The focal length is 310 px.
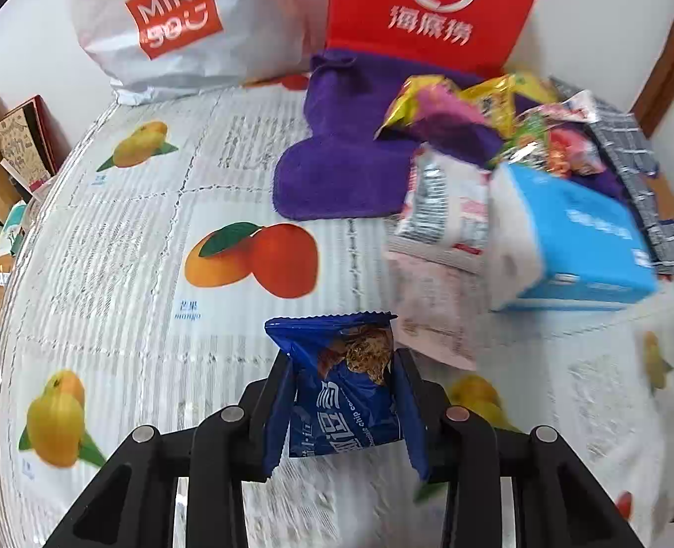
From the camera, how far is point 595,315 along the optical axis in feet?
0.603

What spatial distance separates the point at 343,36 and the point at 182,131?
205 mm

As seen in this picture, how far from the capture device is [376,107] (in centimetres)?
27.2

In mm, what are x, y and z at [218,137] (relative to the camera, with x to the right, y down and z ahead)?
(-103, -118, 232)

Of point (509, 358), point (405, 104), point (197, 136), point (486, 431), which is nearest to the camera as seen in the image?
point (486, 431)

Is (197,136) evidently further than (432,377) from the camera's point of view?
Yes

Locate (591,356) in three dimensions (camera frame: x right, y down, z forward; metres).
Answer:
(0.194, 0.062, 0.166)

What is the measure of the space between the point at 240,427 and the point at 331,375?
1.71 inches

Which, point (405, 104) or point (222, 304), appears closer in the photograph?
point (222, 304)

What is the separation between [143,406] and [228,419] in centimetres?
9.8

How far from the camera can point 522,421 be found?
0.141m

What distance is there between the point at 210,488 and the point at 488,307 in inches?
7.16

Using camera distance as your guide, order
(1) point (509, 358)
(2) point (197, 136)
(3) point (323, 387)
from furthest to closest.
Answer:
(2) point (197, 136), (1) point (509, 358), (3) point (323, 387)

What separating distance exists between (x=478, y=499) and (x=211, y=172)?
9.52 inches

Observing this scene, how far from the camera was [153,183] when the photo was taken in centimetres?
20.2

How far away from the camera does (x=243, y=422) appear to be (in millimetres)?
71

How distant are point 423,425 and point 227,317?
4.78 inches

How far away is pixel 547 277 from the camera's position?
0.433 feet

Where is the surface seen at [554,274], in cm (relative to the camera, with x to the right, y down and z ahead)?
(11.4, 0.0, 13.1)

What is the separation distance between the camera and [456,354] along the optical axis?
0.150m

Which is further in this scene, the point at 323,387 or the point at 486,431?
the point at 323,387

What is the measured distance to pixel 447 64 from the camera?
0.288 meters

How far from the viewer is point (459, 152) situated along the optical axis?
250 mm
